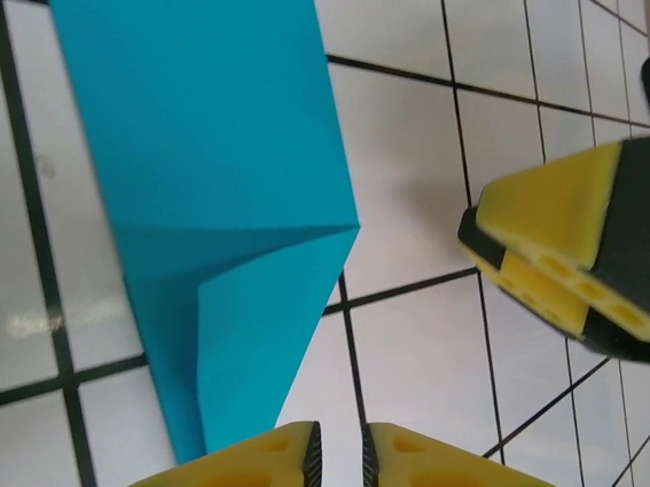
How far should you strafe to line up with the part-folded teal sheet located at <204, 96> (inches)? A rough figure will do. left: 2
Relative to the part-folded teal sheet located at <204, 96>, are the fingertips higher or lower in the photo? lower
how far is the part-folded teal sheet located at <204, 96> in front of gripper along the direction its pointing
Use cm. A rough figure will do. 9
